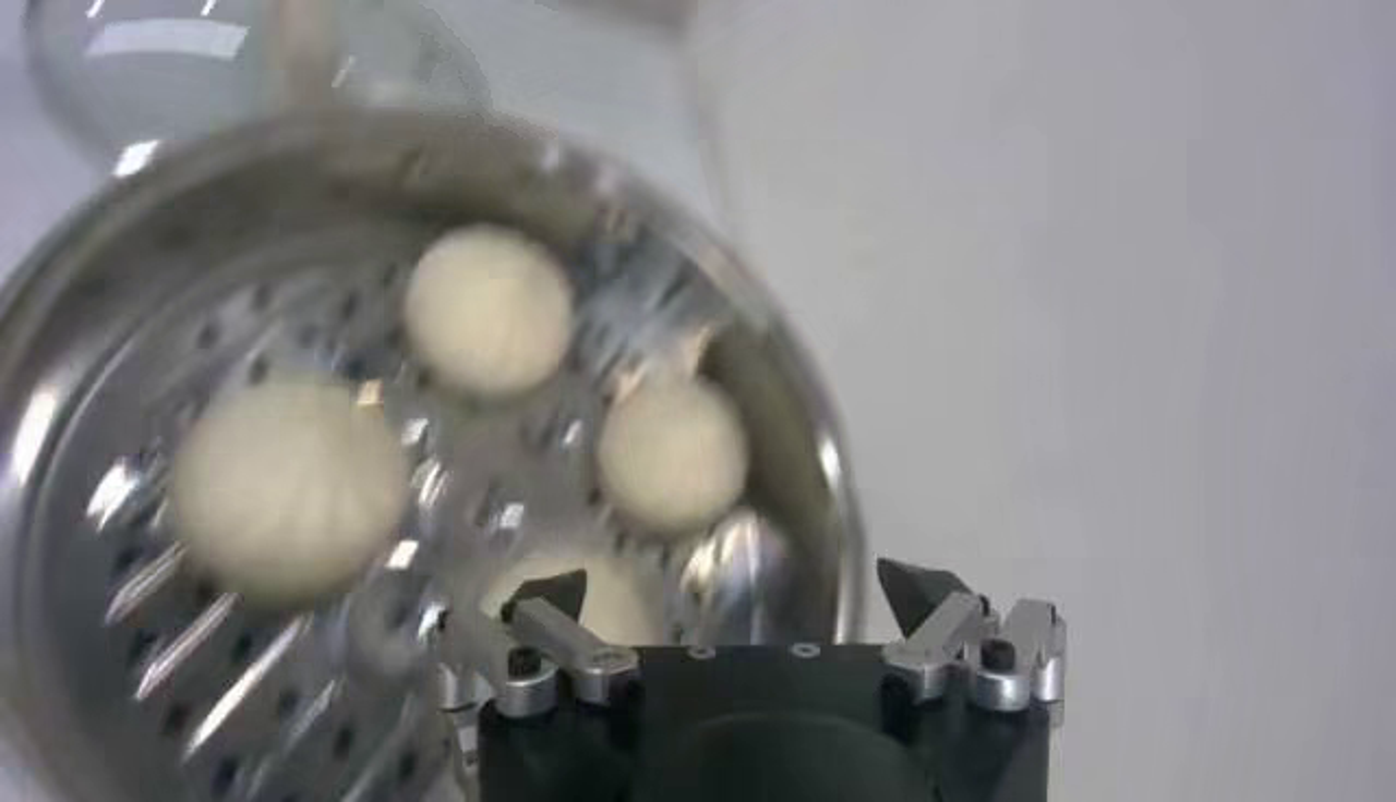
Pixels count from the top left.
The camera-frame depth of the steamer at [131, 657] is 221 millimeters.
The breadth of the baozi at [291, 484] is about 69 millimeters.
